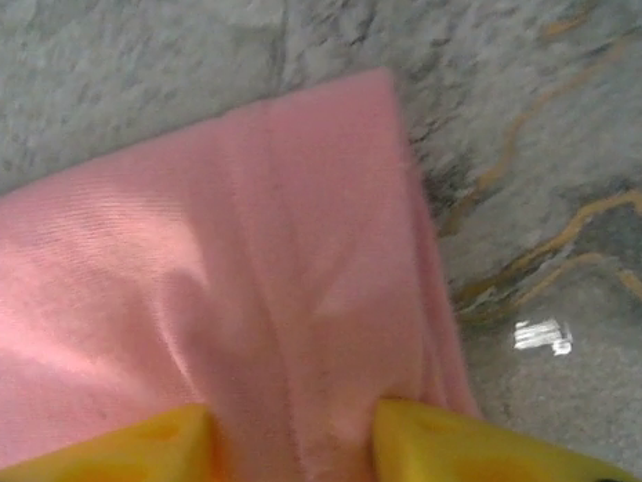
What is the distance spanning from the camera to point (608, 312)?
86 mm

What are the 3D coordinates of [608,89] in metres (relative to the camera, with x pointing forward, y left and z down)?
(0.075, -0.039, -0.021)

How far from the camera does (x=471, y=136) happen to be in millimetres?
78

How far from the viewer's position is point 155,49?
7.7 cm

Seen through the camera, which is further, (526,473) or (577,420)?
(577,420)

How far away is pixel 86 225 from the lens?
0.080 m

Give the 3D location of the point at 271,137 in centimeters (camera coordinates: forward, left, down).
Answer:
(7.6, 0.7, -1.5)

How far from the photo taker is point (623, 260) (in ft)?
0.273

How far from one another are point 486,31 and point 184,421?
71 millimetres

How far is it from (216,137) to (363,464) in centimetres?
5.6

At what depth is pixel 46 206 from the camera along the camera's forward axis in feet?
0.264

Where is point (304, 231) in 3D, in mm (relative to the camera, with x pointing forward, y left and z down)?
(78, 3, -1)

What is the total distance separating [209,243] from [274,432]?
3.2 cm

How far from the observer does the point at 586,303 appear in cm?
8.6

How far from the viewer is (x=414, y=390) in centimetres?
8.6

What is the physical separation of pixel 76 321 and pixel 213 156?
0.114 feet

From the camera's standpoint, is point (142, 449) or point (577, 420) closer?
point (142, 449)

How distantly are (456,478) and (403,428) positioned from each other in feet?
0.034

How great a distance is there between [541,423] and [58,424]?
0.273 feet

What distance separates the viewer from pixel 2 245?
8.2cm
